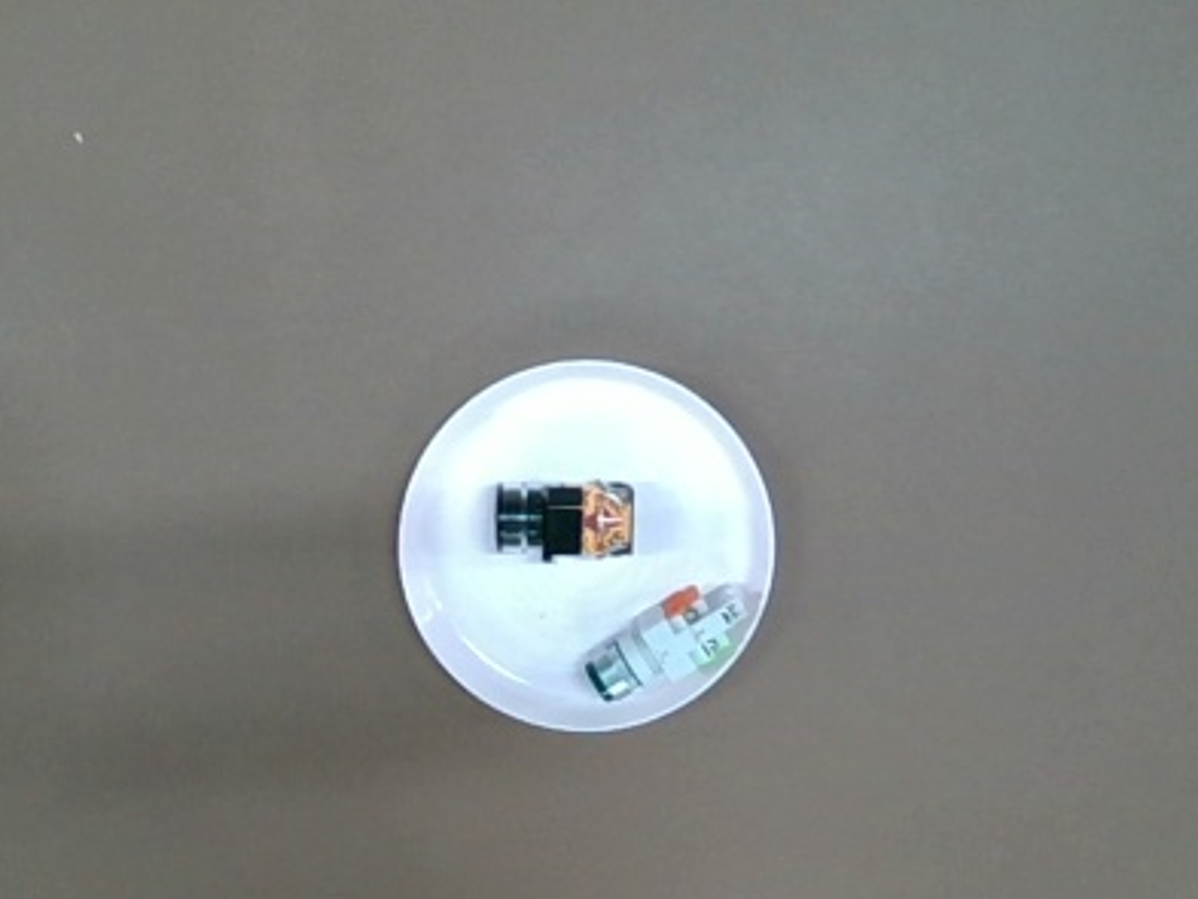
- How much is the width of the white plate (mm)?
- 188mm
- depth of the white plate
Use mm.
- 605mm
